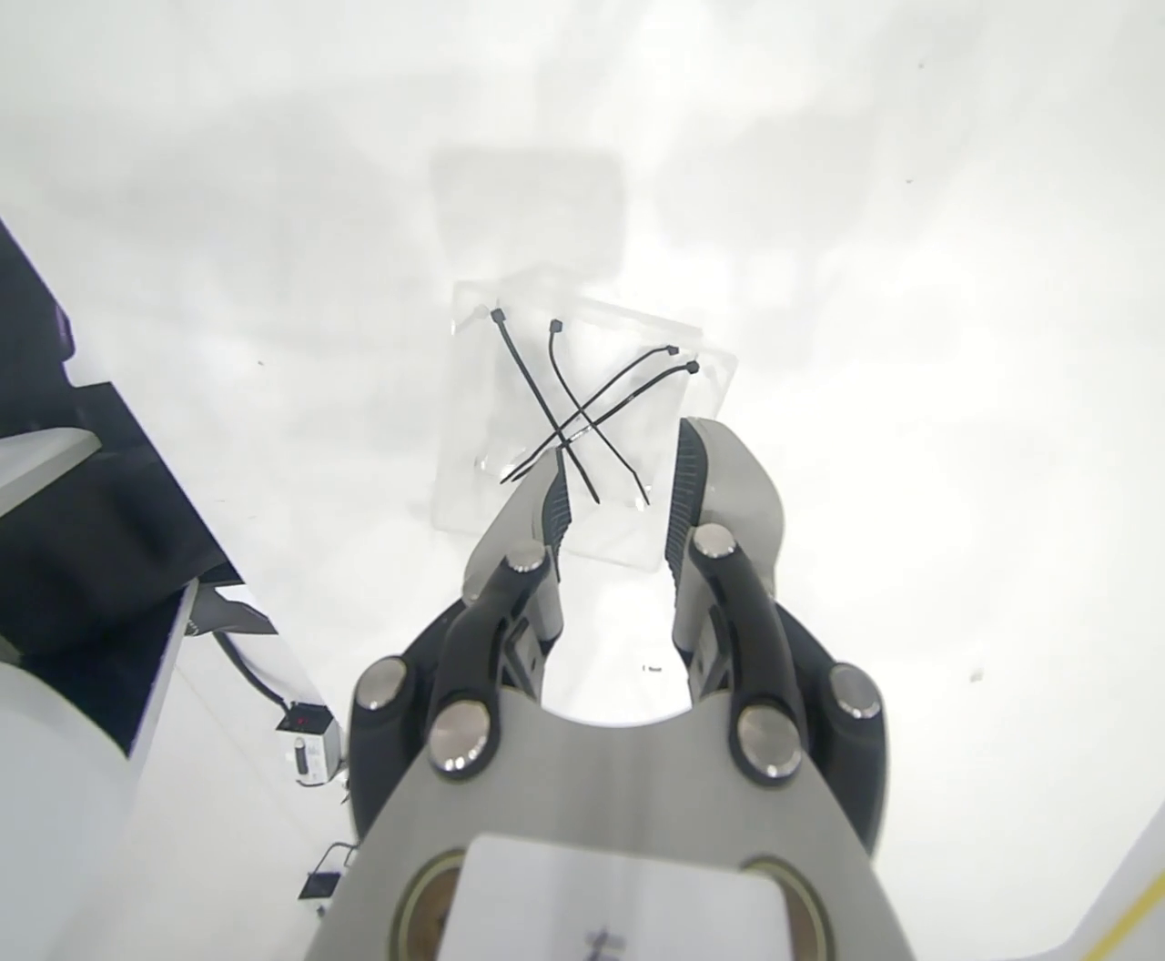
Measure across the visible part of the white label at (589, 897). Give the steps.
Actual size ≈ 3.5 cm
Endpoints: (455, 897), (783, 897)
Size in pixels = 783 − 455 = 328 px
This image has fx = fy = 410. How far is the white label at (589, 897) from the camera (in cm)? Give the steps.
Distance = focal length × actual size / size in pixels = 410 × 3.5 / 328 = 4.4 cm
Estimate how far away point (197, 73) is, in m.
0.131
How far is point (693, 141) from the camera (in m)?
0.144
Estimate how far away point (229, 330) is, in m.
0.163
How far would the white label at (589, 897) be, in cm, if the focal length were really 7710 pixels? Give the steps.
Distance = focal length × actual size / size in pixels = 7710 × 3.5 / 328 = 82.3 cm
